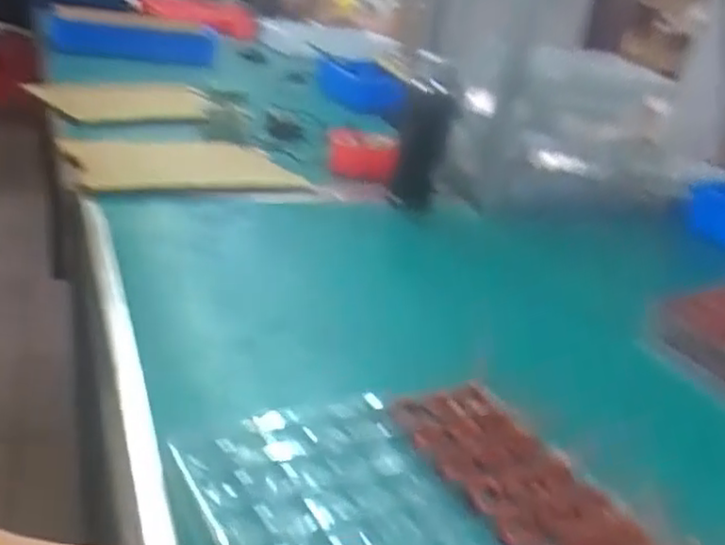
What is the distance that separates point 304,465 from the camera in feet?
1.604

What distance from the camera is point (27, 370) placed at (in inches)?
60.45

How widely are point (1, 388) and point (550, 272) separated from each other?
3.986ft

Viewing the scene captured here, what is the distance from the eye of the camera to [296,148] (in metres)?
1.291

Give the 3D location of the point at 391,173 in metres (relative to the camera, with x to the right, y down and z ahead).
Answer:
(0.053, -0.180, 1.315)

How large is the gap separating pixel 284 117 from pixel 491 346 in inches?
26.89

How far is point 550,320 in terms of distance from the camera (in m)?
1.039

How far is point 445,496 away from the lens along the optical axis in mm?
492

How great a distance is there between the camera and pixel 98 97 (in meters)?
1.360

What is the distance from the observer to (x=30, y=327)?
1543 mm

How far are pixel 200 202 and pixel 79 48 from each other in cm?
98.8

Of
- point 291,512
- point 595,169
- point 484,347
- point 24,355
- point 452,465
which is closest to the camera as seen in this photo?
point 291,512

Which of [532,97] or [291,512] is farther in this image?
[532,97]

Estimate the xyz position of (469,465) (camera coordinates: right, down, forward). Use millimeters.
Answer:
(78, 140, 511)

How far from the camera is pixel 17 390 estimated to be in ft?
5.046

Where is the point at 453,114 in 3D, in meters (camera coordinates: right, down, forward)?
(0.153, -0.268, 1.230)

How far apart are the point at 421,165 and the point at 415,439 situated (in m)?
0.770

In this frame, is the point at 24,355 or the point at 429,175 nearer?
the point at 429,175

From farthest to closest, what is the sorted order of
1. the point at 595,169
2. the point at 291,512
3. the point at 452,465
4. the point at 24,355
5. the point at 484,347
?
the point at 24,355
the point at 595,169
the point at 484,347
the point at 452,465
the point at 291,512

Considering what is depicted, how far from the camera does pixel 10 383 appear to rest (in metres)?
1.535

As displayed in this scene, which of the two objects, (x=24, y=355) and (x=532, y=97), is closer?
(x=532, y=97)

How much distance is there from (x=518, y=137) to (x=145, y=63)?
1017mm

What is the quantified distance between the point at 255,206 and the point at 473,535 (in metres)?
0.654
